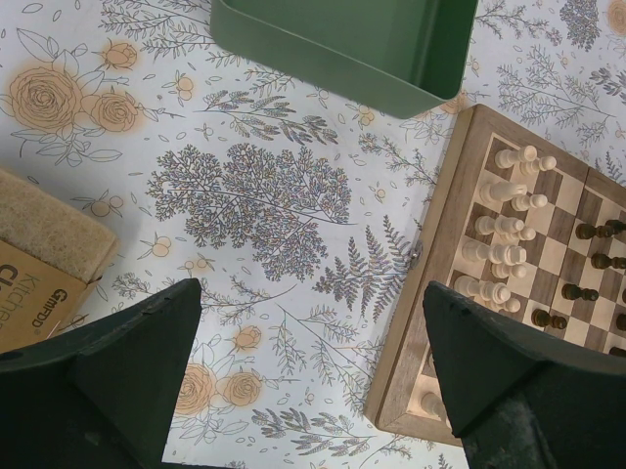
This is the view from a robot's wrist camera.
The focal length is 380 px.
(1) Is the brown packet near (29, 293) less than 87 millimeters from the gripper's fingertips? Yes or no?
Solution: No
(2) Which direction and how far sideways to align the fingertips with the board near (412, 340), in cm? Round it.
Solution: Something like 8 centimeters to the right.
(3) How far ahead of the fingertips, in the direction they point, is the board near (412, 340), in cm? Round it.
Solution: That'd be 6 centimeters.
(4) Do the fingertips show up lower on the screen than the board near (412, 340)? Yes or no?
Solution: No.
